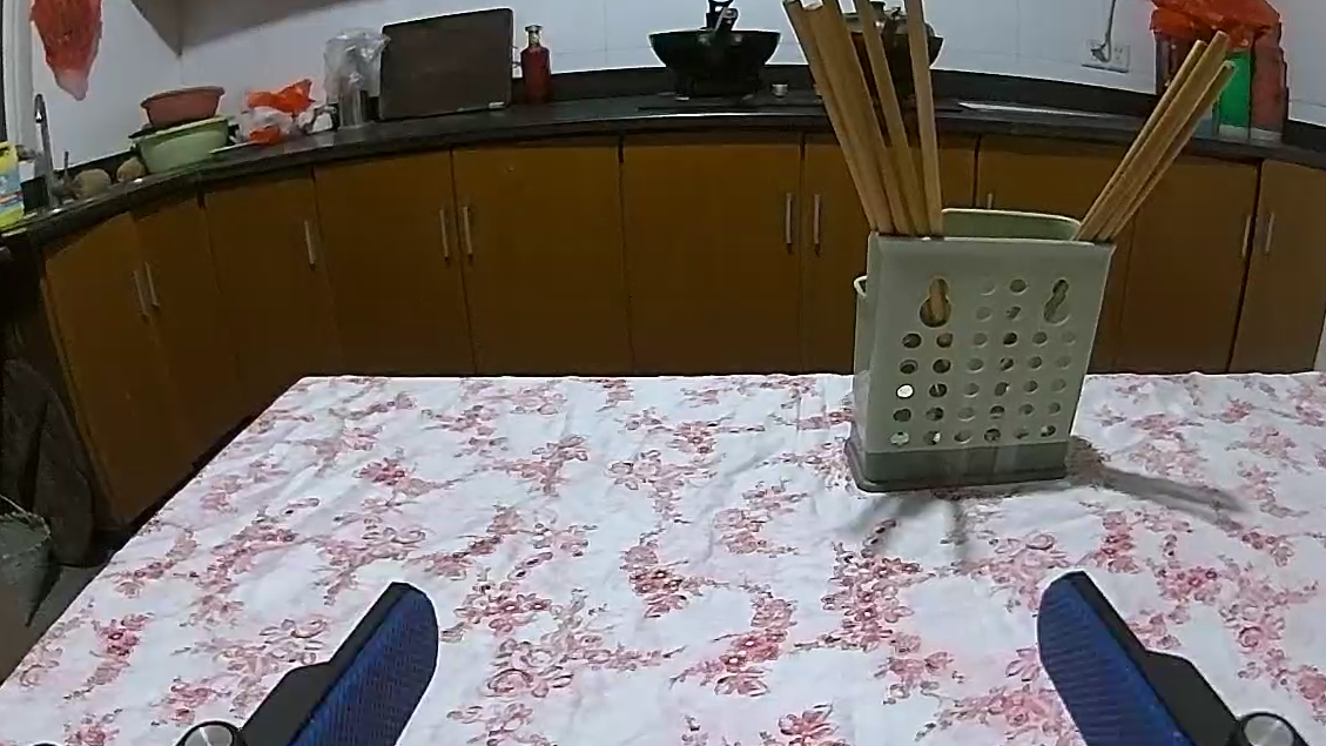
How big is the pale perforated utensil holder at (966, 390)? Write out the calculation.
Real span ≈ 15.6 cm
Opposite edges: (974, 483), (986, 211)
Span in the image = √((986 - 974)² + (483 - 211)²) = 272 px
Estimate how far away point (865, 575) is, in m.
0.33
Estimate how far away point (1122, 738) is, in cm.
8.1
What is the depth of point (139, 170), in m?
1.63
